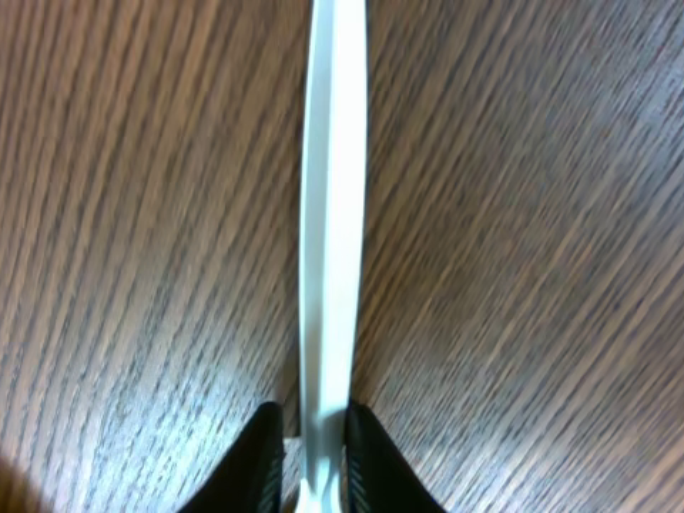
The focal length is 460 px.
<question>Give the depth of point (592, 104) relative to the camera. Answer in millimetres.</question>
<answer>82 millimetres.</answer>
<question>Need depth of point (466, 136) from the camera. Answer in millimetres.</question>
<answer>84 millimetres.</answer>
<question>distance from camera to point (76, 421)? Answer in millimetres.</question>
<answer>102 millimetres.</answer>
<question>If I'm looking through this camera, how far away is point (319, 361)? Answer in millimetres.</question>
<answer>92 millimetres.</answer>
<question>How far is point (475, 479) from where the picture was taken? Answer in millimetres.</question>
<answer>100 millimetres.</answer>
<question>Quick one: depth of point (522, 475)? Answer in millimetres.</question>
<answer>99 millimetres.</answer>
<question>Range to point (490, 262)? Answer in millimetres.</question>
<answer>89 millimetres.</answer>
